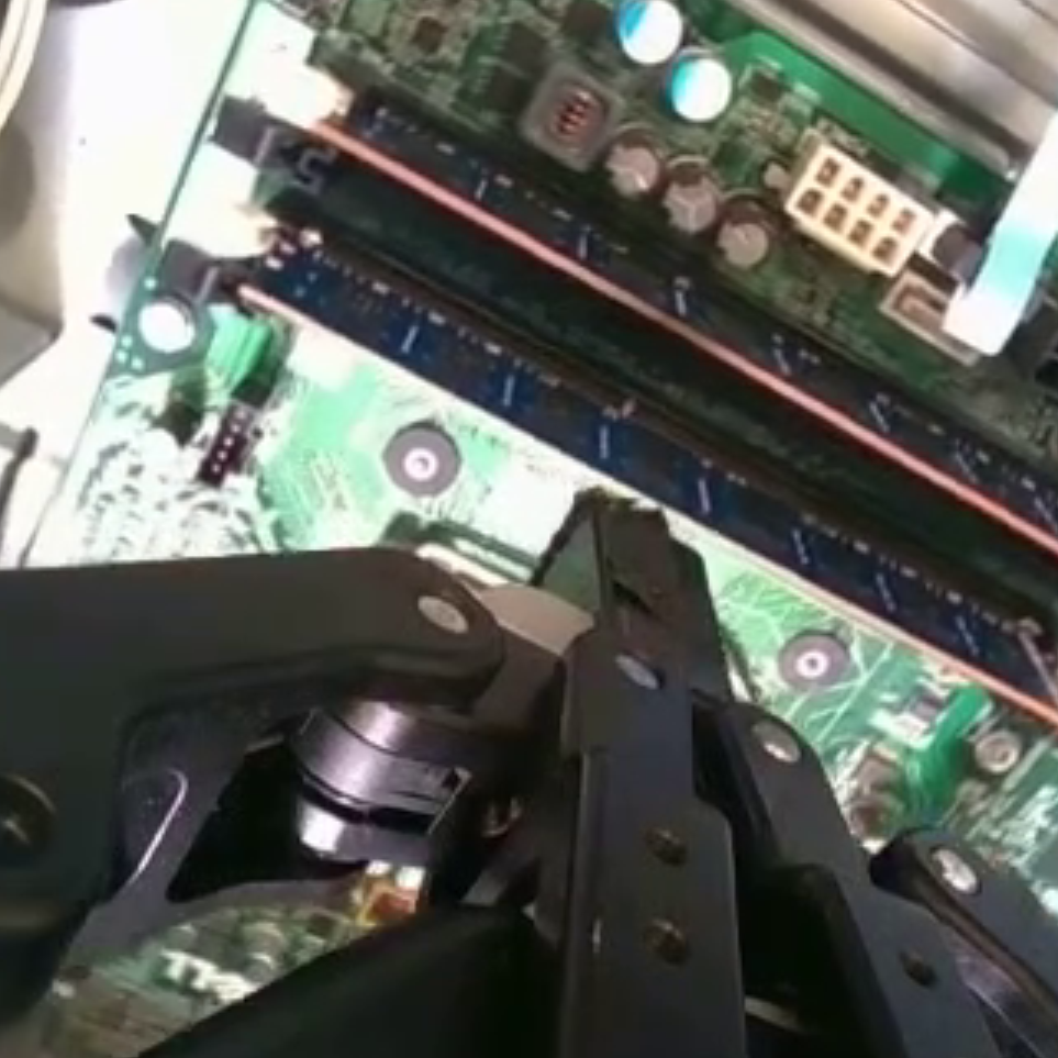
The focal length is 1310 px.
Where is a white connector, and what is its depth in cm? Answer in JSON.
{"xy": [855, 209], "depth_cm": 17.8}
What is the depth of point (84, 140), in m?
0.193
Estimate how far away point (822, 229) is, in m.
0.179
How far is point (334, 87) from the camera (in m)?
0.163
